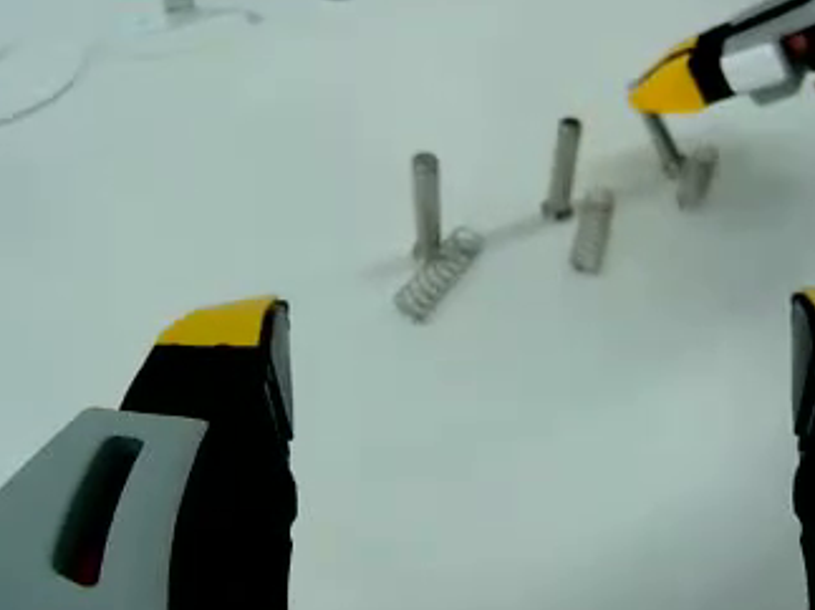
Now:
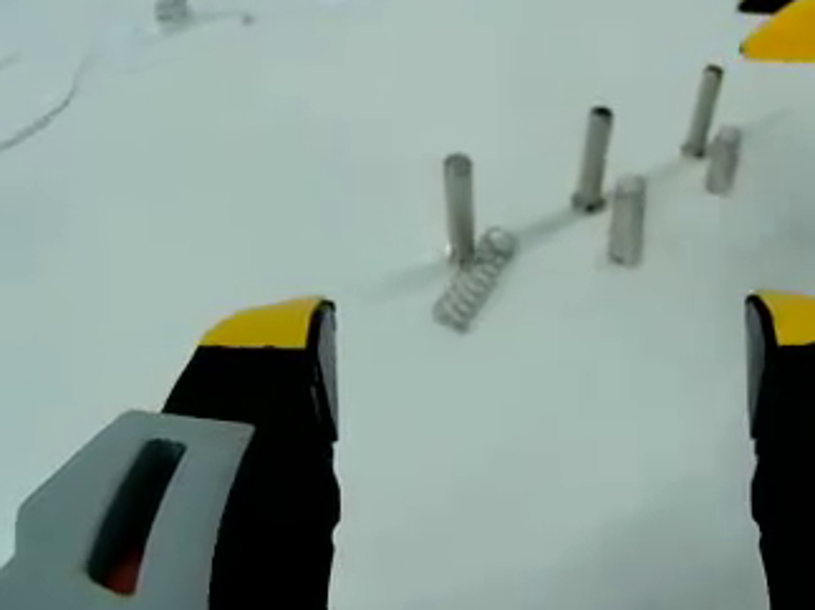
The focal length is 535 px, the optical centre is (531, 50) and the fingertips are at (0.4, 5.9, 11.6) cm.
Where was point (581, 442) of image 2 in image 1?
[530, 437]
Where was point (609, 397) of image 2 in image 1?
[561, 396]
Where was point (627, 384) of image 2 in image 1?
[580, 385]
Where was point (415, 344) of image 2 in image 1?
[378, 333]
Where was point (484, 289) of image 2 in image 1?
[446, 284]
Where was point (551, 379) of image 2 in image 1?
[505, 375]
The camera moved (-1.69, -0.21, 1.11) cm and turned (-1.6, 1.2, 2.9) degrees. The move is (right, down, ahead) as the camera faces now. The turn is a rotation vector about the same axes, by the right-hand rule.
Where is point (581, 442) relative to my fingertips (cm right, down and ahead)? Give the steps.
Same point in image 1: (530, 437)
Lens distortion: too large to triangulate
Depth ≈ 15.3 cm
Right of the camera ≈ 1.8 cm
Down from the camera ≈ 14.0 cm
From the fingertips = (right, down, depth) - fingertips = (1.8, 14.0, 15.3) - (0.4, 5.9, 11.6) = (1.4, 8.1, 3.7) cm
Would the fingertips close on that exact spot? no
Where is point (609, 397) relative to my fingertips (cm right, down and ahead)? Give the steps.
Same point in image 1: (561, 396)
Lens distortion: too large to triangulate
Depth ≈ 17.1 cm
Right of the camera ≈ 3.0 cm
Down from the camera ≈ 13.2 cm
From the fingertips = (right, down, depth) - fingertips = (3.0, 13.2, 17.1) - (0.4, 5.9, 11.6) = (2.6, 7.3, 5.5) cm
Would the fingertips close on that exact spot? no
